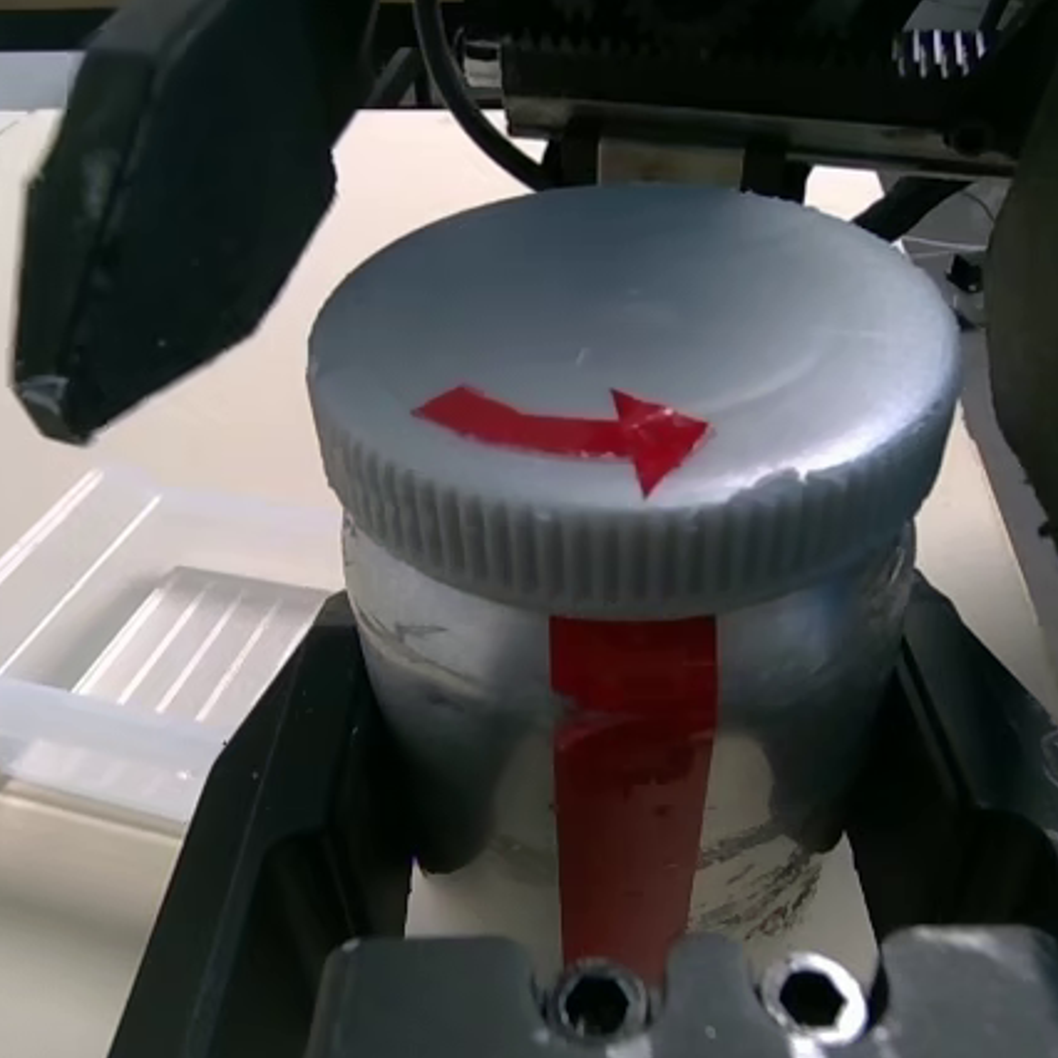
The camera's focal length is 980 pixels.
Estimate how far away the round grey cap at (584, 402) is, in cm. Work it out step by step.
True size ~ 5.3 cm
Endpoints: (314, 402), (954, 402)
Size in the image = 954 - 314 = 640 px
Depth = focal length * true size / size in the image = 980 * 5.3 / 640 = 8.1 cm
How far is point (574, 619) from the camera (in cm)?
7.8
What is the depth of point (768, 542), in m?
0.07
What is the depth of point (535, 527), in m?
0.07
